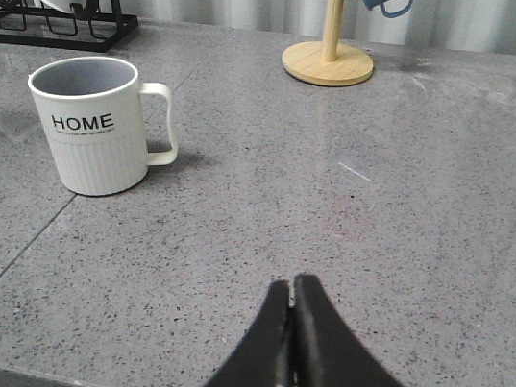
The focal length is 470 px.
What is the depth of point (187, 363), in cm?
28.9
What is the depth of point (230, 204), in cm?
41.3
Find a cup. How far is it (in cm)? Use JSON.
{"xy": [93, 156], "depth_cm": 38.7}
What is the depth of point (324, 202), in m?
0.420
